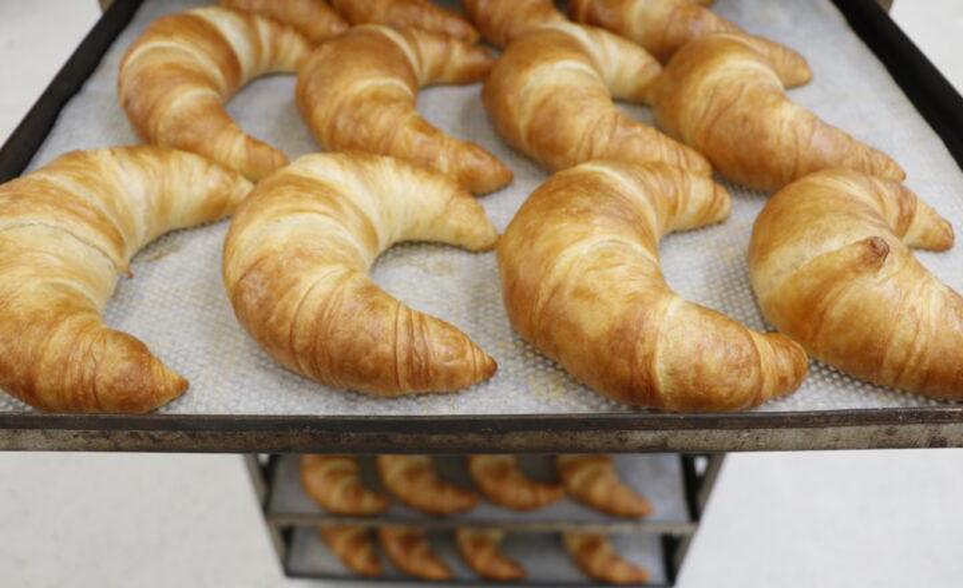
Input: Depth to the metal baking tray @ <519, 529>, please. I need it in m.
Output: 1.3 m
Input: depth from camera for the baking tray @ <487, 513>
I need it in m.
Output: 1.3 m
